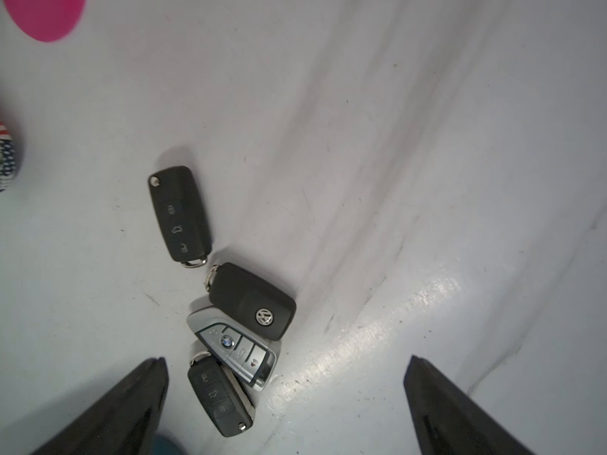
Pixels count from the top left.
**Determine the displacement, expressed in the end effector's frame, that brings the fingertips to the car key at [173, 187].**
79 mm to the left; 34 mm up; 102 mm forward

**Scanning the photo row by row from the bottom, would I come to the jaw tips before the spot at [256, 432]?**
no

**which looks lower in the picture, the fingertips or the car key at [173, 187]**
the fingertips

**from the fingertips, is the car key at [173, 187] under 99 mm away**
no

